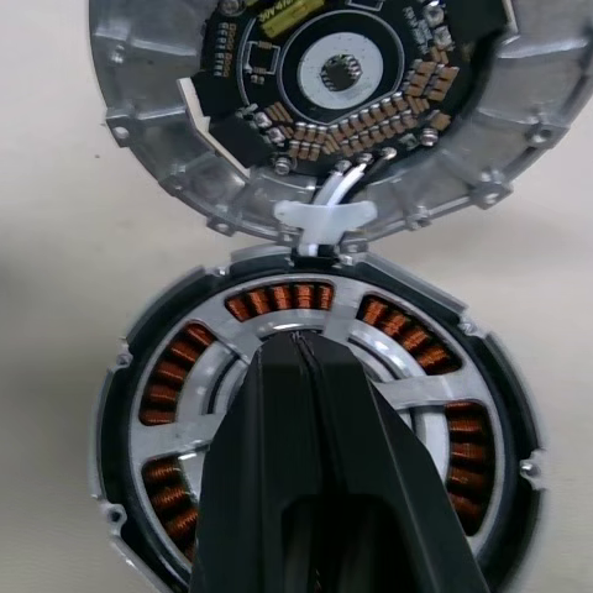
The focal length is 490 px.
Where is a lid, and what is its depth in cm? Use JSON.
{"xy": [413, 105], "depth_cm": 9.7}
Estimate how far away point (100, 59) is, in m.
0.087
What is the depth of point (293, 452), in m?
0.062
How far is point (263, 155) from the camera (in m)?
0.108
